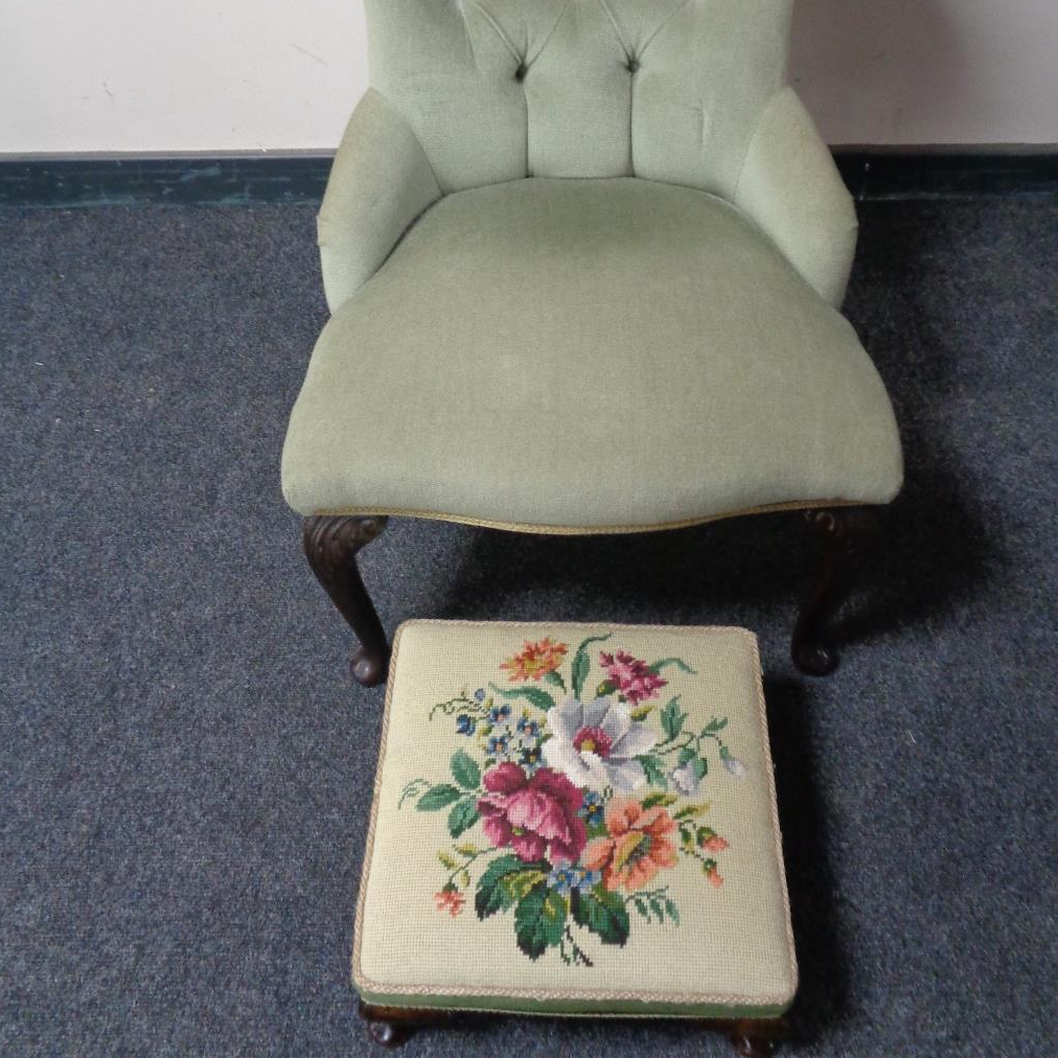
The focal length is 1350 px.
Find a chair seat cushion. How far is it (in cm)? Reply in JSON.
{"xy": [589, 371], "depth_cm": 121.0}
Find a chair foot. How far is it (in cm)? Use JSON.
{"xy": [348, 584], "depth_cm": 128.2}
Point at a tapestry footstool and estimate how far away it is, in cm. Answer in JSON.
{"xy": [576, 830], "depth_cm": 108.5}
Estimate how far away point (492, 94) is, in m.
1.412
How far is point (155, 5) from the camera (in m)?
1.802
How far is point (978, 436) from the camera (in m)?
1.628
